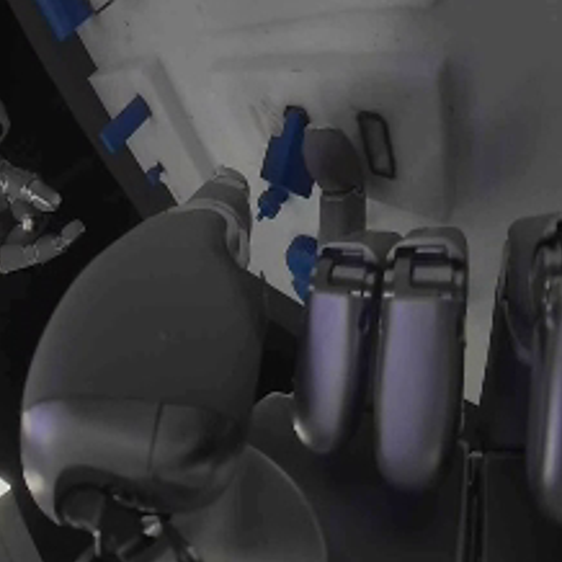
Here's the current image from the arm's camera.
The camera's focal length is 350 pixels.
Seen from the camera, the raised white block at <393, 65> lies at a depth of 9.1 cm.
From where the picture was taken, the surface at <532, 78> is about 7.0 cm away.
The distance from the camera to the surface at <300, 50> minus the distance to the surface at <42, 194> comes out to -15.8 cm.
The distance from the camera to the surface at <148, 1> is 15.9 cm.
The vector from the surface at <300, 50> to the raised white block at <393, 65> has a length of 4.3 cm.
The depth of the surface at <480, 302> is 15.1 cm.
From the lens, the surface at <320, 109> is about 12.2 cm away.
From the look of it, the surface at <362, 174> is 13.1 cm from the camera.
